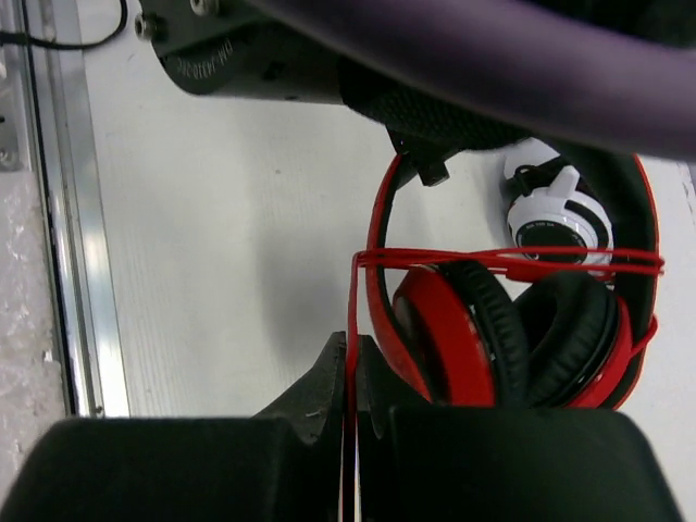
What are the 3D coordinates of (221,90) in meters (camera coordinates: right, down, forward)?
(-0.030, -0.040, 0.098)

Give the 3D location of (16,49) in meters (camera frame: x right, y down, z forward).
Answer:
(-0.262, -0.167, 0.330)

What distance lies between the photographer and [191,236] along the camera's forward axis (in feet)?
1.176

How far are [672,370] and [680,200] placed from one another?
21.8cm

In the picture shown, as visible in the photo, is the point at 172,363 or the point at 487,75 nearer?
the point at 487,75

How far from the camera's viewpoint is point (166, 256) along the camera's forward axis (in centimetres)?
35.0

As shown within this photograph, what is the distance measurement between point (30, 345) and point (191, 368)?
113mm

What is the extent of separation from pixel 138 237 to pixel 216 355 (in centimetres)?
11.5

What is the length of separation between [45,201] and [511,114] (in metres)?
0.372

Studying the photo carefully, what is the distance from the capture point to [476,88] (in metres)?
0.063

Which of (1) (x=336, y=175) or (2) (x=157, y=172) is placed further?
(1) (x=336, y=175)

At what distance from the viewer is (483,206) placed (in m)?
0.453

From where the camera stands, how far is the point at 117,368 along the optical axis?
32.8 cm

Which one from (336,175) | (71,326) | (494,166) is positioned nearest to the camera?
(71,326)

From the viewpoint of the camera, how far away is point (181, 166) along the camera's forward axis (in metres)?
0.364

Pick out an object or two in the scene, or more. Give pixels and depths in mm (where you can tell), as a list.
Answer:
- metal rail [54, 218]: 328 mm
- thin red cable [352, 306]

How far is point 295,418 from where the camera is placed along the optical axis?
73 millimetres

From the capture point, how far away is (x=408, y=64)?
0.064 meters
